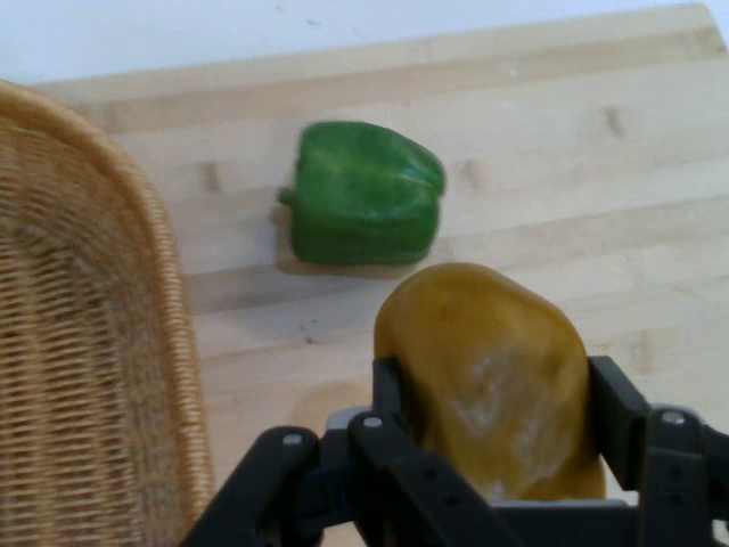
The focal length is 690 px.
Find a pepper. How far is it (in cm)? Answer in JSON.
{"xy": [368, 187], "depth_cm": 34.4}
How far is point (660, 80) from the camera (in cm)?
45.8
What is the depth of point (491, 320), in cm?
17.1
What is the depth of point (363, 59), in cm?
45.6
